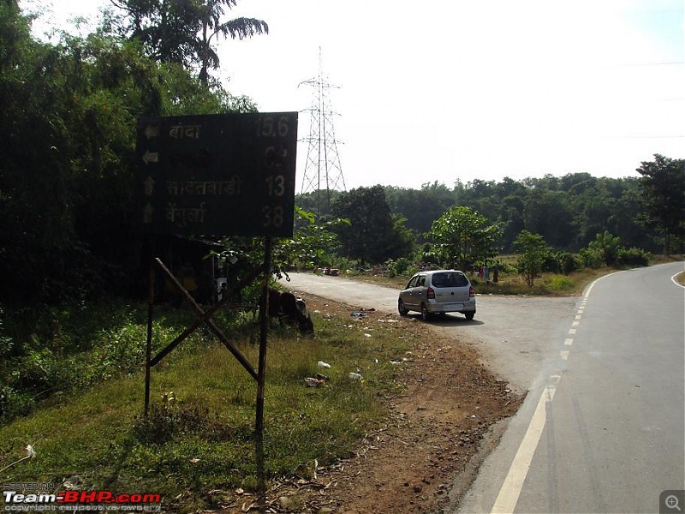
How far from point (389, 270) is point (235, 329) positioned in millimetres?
29829

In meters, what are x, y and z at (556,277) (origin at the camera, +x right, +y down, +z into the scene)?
(14.05, 1.32, 35.94)

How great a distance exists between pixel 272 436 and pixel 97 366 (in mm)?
4154

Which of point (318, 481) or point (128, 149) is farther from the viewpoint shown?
point (128, 149)

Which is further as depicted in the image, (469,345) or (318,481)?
(469,345)

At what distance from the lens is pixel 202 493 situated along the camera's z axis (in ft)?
14.6

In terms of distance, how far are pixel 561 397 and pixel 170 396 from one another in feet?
17.0

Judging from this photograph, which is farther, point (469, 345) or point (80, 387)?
point (469, 345)

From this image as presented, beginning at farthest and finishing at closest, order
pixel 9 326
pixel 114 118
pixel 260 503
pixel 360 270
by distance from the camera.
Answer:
pixel 360 270
pixel 114 118
pixel 9 326
pixel 260 503

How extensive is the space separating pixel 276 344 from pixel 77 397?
3888 millimetres

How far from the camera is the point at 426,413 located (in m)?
7.00

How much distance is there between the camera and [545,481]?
4.79m

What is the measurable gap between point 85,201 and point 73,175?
88.7 inches

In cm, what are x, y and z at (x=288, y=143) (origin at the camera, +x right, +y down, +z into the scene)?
(-56, -118, 570)

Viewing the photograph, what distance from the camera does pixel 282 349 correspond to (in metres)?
9.79

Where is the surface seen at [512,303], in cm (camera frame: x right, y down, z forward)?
(700, 192, 2259)

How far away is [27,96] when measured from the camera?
10.3m

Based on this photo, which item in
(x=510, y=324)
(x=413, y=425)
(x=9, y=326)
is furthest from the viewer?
(x=510, y=324)

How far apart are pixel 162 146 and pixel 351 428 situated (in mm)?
3754

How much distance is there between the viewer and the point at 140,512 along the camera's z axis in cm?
414

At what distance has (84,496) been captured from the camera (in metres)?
4.27

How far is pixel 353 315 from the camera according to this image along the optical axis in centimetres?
1811

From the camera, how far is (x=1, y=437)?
565 cm
